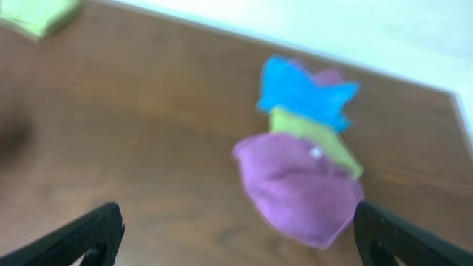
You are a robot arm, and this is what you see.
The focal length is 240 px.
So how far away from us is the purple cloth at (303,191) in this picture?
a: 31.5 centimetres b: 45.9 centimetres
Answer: b: 45.9 centimetres
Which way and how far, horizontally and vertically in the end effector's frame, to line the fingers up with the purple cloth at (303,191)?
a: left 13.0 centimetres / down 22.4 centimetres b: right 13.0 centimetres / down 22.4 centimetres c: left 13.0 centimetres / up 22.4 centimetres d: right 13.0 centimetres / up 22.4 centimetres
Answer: b: right 13.0 centimetres / down 22.4 centimetres
